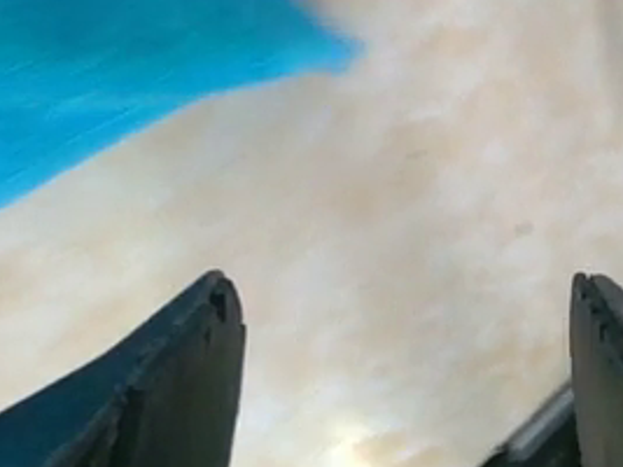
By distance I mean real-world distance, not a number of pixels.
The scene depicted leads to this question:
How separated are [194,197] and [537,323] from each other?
19.5 cm

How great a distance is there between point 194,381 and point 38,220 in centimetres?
15.0

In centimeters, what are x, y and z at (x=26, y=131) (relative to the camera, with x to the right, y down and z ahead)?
(-6.6, -2.4, 24.2)

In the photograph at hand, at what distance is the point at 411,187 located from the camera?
35.3 cm

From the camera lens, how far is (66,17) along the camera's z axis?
0.24m

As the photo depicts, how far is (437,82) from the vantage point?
353 mm

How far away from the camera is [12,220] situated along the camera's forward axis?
25.1 centimetres

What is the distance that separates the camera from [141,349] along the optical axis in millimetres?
115

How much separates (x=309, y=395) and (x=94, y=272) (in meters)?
0.10

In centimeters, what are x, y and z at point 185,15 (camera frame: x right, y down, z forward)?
(-3.1, -5.5, 25.3)

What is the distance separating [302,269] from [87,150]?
8.9 centimetres

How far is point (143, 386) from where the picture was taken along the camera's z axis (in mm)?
102

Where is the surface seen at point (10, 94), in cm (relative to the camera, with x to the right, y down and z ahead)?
(-6.8, -3.2, 23.4)

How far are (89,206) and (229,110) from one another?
0.166 ft

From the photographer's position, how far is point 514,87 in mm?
386

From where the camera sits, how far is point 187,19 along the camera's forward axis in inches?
10.00

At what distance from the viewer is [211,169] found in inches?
11.39
